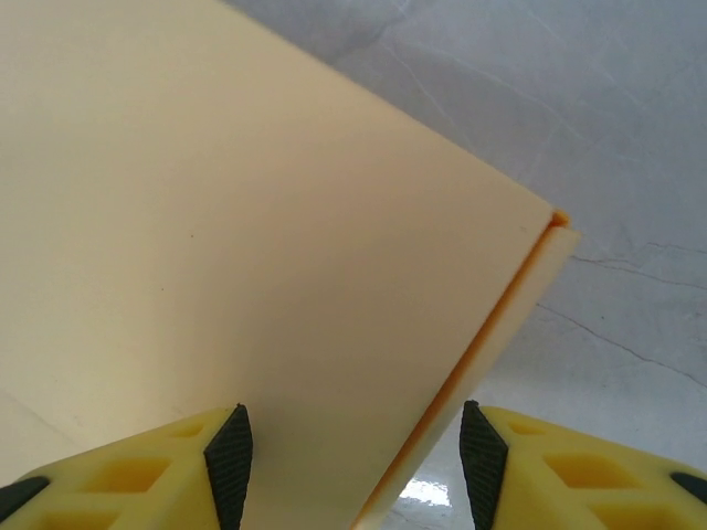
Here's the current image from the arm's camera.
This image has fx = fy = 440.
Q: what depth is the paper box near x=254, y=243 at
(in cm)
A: 9.9 cm
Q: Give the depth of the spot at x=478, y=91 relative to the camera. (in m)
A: 0.135 m
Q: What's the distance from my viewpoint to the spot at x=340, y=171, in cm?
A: 9.8 cm
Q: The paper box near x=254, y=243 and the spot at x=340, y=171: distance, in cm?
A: 2.5 cm
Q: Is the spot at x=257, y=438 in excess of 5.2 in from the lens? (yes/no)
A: No
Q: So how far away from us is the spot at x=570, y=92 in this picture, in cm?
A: 13.1 cm
